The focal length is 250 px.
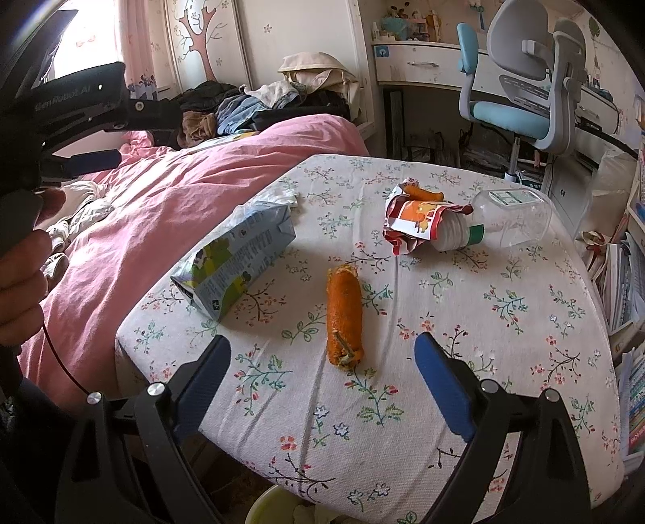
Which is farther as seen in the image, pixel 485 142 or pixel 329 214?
pixel 485 142

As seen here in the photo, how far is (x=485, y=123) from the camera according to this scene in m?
0.557

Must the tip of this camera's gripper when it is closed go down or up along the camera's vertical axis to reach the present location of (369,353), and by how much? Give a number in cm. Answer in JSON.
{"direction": "down", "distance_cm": 2.0}

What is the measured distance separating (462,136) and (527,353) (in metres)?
1.414

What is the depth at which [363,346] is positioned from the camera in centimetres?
16.7

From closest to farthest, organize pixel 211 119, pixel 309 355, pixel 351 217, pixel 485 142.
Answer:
pixel 309 355
pixel 351 217
pixel 211 119
pixel 485 142

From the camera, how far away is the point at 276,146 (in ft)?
1.512

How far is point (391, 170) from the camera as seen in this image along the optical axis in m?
0.382

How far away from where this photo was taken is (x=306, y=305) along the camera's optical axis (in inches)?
7.98

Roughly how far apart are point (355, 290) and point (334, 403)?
8.4cm

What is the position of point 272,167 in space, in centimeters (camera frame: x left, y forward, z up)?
(9.3, 43.0, 19.2)

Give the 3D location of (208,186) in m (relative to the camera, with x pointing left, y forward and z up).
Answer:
(0.188, 0.364, 0.140)

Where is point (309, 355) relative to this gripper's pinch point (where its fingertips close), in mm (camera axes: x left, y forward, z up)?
(10, 38, -23)

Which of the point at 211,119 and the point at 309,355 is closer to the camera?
the point at 309,355

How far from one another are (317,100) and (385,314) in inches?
36.06

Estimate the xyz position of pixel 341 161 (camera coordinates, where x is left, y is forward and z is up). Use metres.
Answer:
(-0.035, 0.427, 0.203)

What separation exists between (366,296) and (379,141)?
1051 mm

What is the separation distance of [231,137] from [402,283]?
74.8 cm

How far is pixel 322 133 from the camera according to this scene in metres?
0.554

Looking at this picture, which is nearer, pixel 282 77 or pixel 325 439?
pixel 325 439

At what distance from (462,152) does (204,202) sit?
4.263ft

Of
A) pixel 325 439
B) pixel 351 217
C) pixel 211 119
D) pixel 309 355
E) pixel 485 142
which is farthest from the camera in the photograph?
pixel 485 142

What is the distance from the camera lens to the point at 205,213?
13.03 inches

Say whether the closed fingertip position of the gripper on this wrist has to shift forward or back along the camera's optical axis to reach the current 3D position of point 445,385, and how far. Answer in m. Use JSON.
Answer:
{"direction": "back", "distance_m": 0.055}

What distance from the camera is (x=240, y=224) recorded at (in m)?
0.199

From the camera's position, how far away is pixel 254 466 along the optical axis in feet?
0.366

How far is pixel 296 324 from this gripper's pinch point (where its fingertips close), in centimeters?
6.4
